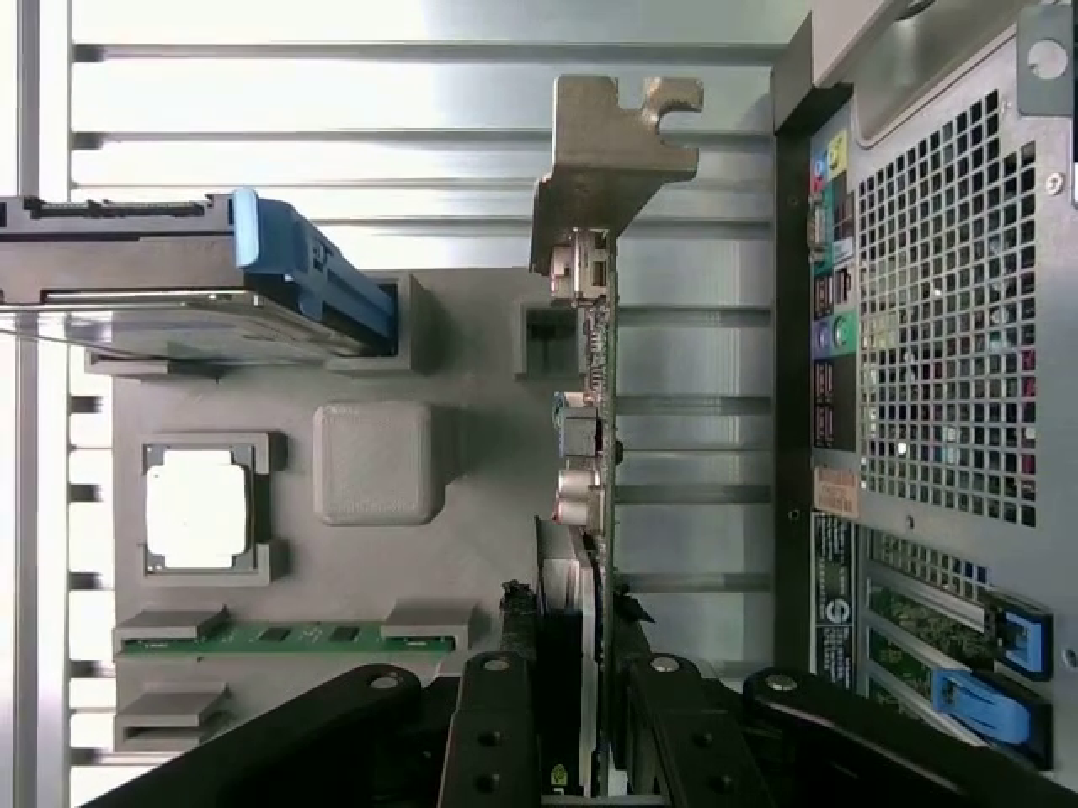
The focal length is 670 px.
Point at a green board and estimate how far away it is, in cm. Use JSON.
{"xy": [233, 638], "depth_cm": 27.3}
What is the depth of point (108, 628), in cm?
29.7
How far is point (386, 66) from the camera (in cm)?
30.0
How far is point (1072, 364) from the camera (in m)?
0.14
